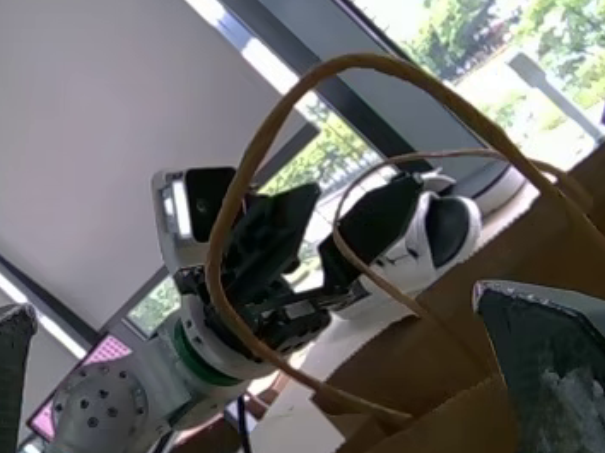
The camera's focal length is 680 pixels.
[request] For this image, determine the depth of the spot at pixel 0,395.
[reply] I'd estimate 8.5 cm.
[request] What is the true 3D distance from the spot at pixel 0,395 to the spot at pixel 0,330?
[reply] ~0.9 cm
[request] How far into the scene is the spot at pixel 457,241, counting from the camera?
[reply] Approximately 73.7 cm.
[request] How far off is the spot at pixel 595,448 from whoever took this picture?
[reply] It's roughly 7.9 cm from the lens.
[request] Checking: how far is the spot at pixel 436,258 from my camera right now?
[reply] The camera is 75.1 cm from the spot at pixel 436,258.
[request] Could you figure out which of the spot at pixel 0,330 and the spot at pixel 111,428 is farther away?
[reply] the spot at pixel 111,428
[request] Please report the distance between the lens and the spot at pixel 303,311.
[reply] About 38.6 cm.
